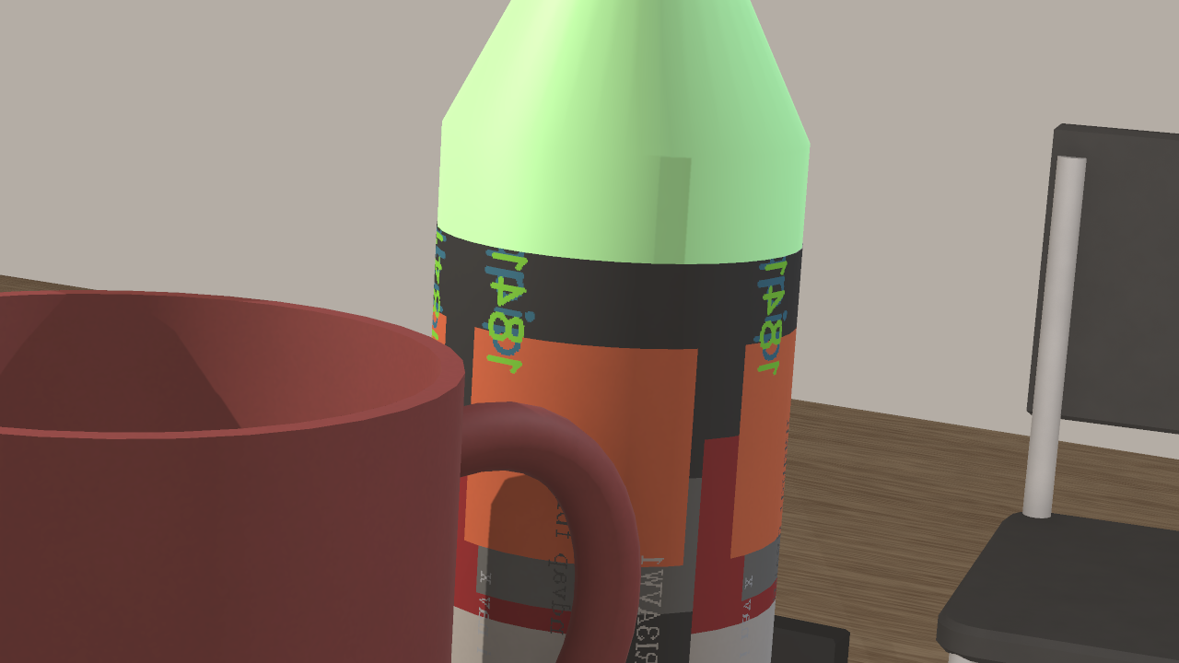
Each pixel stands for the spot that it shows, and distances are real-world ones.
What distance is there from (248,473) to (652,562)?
0.339 ft

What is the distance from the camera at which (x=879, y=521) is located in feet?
12.864

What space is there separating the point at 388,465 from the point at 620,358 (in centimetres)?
7.5

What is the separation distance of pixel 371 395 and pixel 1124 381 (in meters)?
1.970

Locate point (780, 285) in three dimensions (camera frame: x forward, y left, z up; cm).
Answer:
(35.0, -3.0, 0.7)

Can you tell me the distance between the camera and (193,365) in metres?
0.336

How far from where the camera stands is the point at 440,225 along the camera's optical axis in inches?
14.06

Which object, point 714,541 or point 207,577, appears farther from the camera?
point 714,541

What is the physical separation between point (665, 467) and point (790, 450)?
4066 mm

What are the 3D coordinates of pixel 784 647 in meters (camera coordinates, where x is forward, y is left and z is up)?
(2.339, -0.201, -0.327)

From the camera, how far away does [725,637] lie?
1.165 feet

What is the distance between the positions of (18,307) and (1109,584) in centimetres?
181.7

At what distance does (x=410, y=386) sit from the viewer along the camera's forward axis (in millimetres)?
315

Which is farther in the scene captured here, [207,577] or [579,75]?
[579,75]

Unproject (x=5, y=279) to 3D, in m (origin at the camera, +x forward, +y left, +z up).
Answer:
(5.663, 1.460, 0.130)

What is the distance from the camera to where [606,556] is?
333 mm

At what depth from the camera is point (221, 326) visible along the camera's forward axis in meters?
0.335

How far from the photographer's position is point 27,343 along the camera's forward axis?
0.330 m

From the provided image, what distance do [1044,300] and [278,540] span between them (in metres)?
2.019

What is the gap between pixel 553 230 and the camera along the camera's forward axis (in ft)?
1.105
